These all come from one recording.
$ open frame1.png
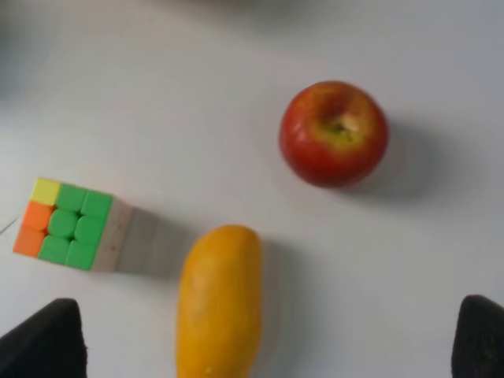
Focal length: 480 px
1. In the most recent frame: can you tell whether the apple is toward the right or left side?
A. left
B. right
B
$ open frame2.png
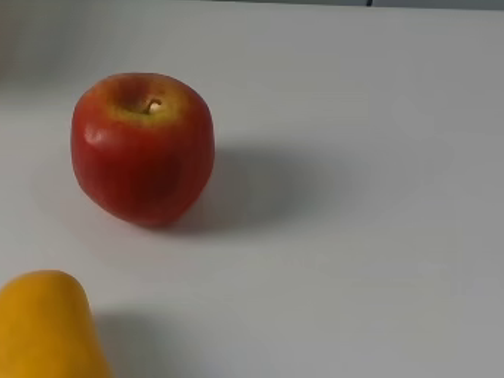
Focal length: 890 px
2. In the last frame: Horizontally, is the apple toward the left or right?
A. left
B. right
A
